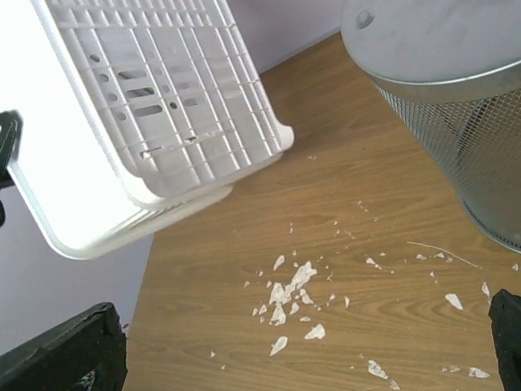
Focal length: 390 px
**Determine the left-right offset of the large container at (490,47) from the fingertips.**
8.3 centimeters right

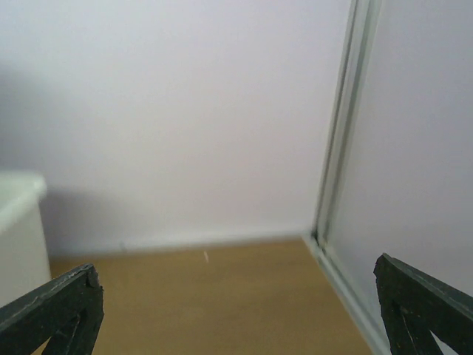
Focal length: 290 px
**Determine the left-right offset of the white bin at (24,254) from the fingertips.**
23.4 centimeters left

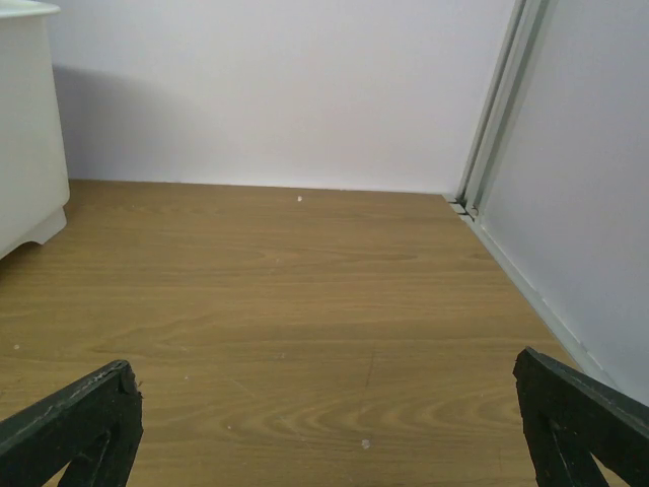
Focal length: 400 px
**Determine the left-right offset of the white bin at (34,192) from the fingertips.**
22.7 centimeters left

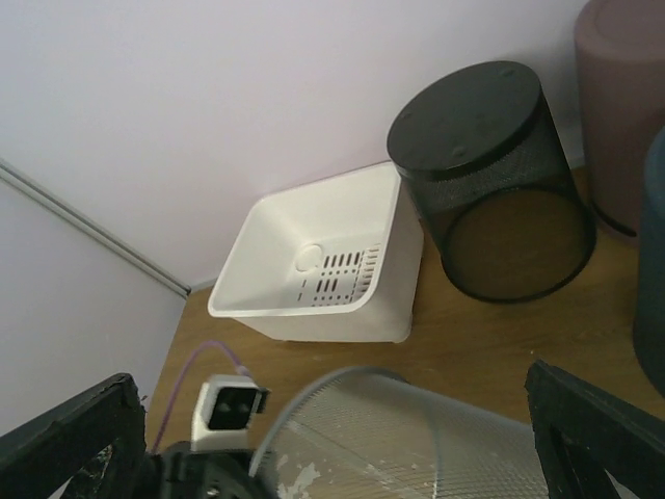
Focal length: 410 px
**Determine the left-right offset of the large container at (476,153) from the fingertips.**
15.0 centimeters right

